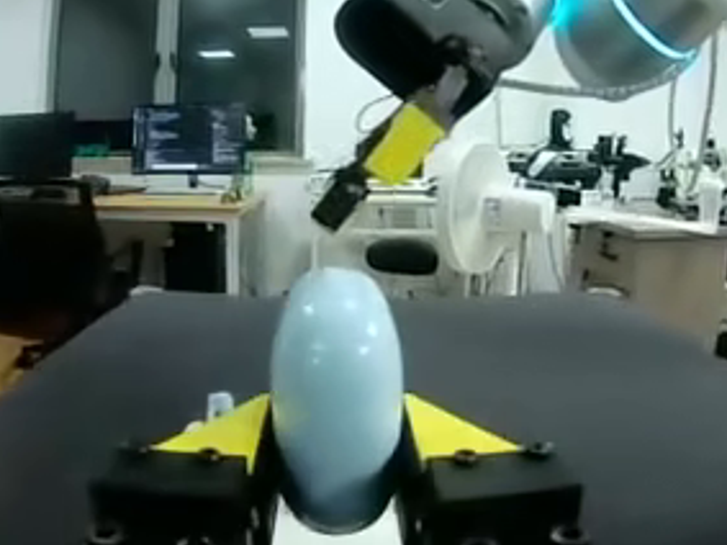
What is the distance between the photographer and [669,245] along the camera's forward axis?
1.424 meters

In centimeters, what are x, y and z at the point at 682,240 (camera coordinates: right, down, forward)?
(95.4, -6.5, 141.9)

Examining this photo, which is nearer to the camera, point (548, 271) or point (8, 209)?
point (8, 209)

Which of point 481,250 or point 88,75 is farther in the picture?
point 88,75

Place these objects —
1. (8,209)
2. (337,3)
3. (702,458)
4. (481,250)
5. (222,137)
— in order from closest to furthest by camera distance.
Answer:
(702,458) → (481,250) → (8,209) → (222,137) → (337,3)

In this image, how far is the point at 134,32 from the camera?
8.795 ft

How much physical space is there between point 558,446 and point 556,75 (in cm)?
266.6

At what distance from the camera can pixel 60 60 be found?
2706 millimetres

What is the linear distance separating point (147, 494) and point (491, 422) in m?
0.348

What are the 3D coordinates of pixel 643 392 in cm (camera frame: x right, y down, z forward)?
(24.1, 11.0, 41.8)

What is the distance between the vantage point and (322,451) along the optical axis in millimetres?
95

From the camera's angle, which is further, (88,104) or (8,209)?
(88,104)

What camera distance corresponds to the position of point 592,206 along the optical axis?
1717mm

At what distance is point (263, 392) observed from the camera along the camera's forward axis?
43.7cm

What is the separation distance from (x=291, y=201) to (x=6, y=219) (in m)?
1.419

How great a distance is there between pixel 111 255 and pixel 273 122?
1.330m

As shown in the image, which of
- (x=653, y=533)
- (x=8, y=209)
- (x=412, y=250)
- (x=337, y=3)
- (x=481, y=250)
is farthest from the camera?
(x=337, y=3)

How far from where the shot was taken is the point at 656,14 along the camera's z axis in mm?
335

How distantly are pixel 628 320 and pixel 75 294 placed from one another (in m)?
1.757

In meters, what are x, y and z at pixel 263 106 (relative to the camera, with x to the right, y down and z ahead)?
(-0.541, -0.889, 2.786)

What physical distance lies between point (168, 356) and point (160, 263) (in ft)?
6.080

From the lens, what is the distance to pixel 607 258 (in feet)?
5.224

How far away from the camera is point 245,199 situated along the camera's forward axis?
2.229 metres
